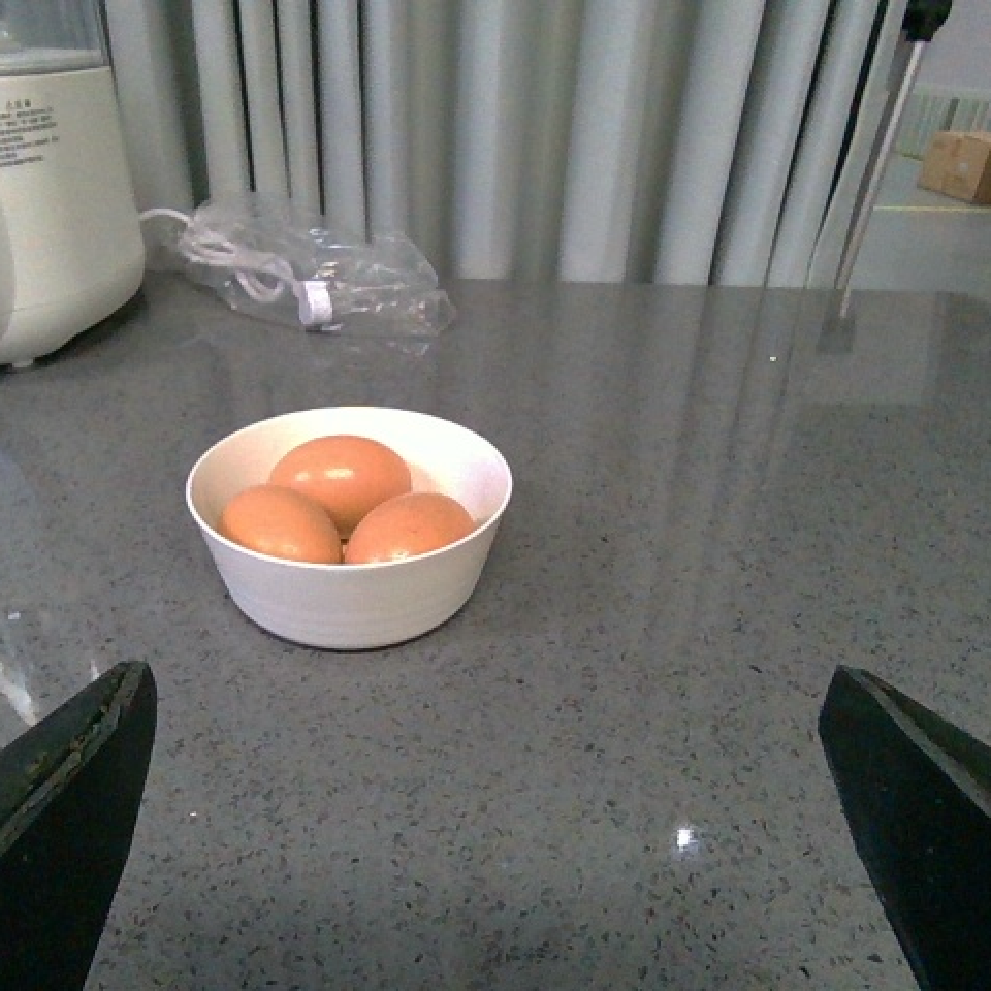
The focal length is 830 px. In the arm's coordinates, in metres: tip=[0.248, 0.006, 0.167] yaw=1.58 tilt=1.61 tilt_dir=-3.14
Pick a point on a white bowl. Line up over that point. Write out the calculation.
White bowl: pixel (347, 605)
Where the gripper would land: below the picture
Gap right in the picture ≈ -0.029 m
Gap up in the picture ≈ 0.144 m
Picture right, in the arm's axes = (cos(yaw), sin(yaw)) = (cos(1.58), sin(1.58)) = (-0.009, 1.000)
Picture up, in the arm's axes = (-sin(yaw), cos(yaw)) = (-1.000, -0.009)
Move = gap right × picture right + gap up × picture up = -0.029 × (-0.009, 1.000) + 0.144 × (-1.000, -0.009) = (-0.144, -0.030) m
New position = tip + move = (0.248, 0.006) + (-0.144, -0.030) = (0.104, -0.024) m
Length of the move = √((-0.144)² + (-0.030)²) = 0.147 m
Lined up before moving (within 0.02 m)? 0.147 ≥ 0.02, so no
